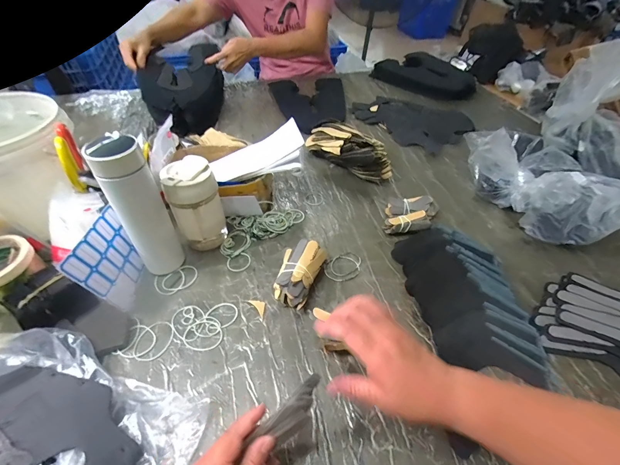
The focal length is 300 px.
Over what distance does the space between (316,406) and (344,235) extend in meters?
0.304

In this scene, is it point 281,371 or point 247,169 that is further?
point 247,169

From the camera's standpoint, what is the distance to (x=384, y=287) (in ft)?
1.662

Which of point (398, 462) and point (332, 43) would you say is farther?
point (332, 43)

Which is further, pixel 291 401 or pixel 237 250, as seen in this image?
pixel 237 250

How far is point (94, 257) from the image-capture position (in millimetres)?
433

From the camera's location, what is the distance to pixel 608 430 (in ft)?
0.823

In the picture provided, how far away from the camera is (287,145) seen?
57.3 cm

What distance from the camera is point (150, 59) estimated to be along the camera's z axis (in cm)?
82.4

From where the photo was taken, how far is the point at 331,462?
13.57 inches

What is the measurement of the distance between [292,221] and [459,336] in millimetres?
352

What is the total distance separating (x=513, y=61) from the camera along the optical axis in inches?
37.50

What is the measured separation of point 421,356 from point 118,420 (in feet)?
1.137

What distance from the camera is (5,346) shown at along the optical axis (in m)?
0.361

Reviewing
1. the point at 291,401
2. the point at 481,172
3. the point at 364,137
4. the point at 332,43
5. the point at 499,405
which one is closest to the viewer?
the point at 499,405

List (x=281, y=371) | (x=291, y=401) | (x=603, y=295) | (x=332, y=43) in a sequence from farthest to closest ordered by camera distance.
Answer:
1. (x=332, y=43)
2. (x=603, y=295)
3. (x=281, y=371)
4. (x=291, y=401)

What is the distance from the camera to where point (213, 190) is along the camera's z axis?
49.7 cm

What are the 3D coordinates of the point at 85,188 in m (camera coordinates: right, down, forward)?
(-0.347, -0.068, 0.466)

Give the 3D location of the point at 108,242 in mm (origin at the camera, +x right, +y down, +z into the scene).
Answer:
(-307, 16, 460)

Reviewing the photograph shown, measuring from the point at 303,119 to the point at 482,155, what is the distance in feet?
1.718

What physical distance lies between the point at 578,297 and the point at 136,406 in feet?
2.114

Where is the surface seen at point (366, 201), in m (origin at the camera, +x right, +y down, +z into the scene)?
(0.123, -0.068, 0.659)

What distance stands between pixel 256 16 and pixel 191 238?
2.921ft
